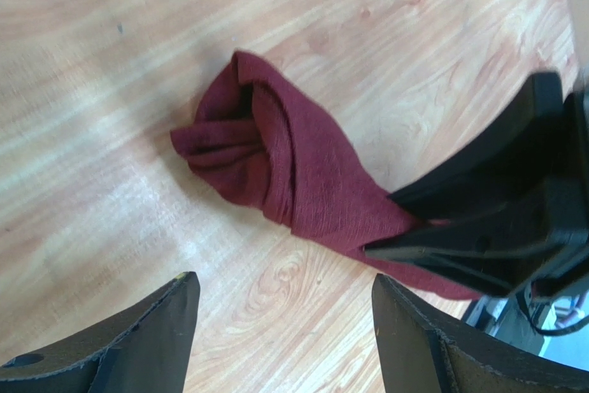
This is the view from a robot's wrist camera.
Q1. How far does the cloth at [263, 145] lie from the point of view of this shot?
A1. Roughly 186 mm

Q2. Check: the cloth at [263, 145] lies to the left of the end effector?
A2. Yes

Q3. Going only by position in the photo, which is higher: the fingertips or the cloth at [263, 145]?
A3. The cloth at [263, 145]

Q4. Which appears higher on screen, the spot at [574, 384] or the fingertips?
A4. The fingertips

